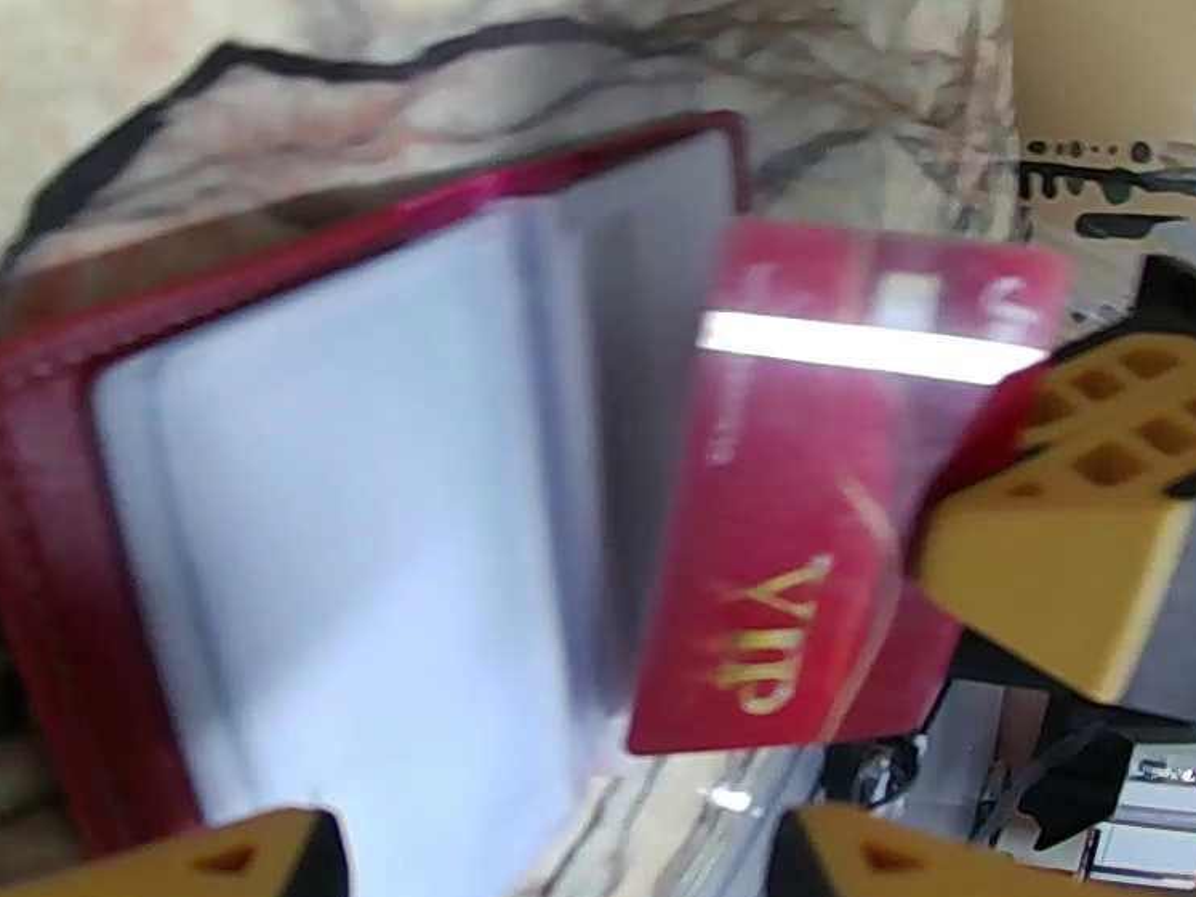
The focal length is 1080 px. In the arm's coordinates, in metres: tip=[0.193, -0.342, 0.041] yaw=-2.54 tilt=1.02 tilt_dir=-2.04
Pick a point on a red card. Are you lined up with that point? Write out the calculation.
Red card: pixel (798, 529)
Going straight down, the gripper lands at: (307, 748)
Offset right in the picture ~ 0.064 m
Offset up in the picture ~ 0.015 m
Picture right, in the arm's axes = (cos(yaw), sin(yaw)) = (cos(-2.54), sin(-2.54)) = (-0.824, -0.566)
Picture up, in the arm's axes = (-sin(yaw), cos(yaw)) = (0.566, -0.824)
Move = offset right * picture right + offset up * picture up = 0.064 * (-0.824, -0.566) + 0.015 * (0.566, -0.824) = (-0.044, -0.049) m
Goal = tip + move = (0.193, -0.342) + (-0.044, -0.049) = (0.149, -0.391) m
Length of the move = sqrt((-0.044)**2 + (-0.049)**2) = 0.066 m
Lined up (within 0.02 m)? 0.066 >= 0.02, so no
